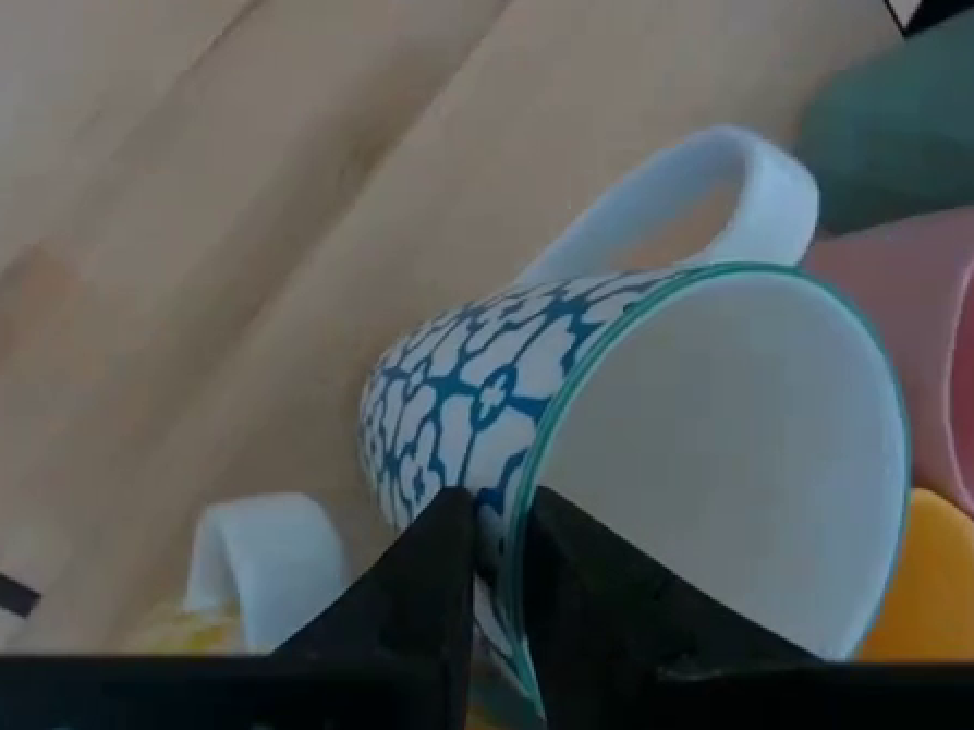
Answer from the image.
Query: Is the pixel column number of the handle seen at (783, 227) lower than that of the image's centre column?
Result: no
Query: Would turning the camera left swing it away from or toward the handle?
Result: away from
